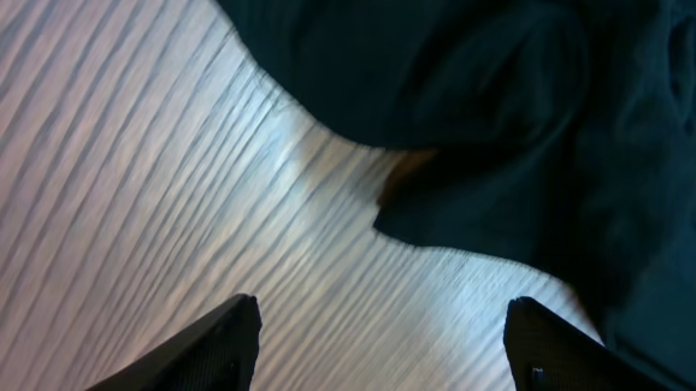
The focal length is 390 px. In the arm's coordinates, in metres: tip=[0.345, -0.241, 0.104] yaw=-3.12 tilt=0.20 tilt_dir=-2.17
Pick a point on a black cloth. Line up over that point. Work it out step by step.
Black cloth: at (571, 70)
Where the gripper would land: (357, 184)
Offset right in the picture ≈ 0.099 m
Offset up in the picture ≈ 0.058 m
Picture right, in the arm's axes = (cos(yaw), sin(yaw)) = (cos(-3.12), sin(-3.12)) = (-1.000, -0.022)
Picture up, in the arm's axes = (-sin(yaw), cos(yaw)) = (0.022, -1.000)
Move = offset right · picture right + offset up · picture up = 0.099 · (-1.000, -0.022) + 0.058 · (0.022, -1.000) = (-0.098, -0.060) m
Target = tip + move = (0.345, -0.241) + (-0.098, -0.060) = (0.247, -0.301) m
Distance to move = √((-0.098)² + (-0.060)²) = 0.115 m
Lined up before moving (within 0.02 m)? 0.115 ≥ 0.02, so no
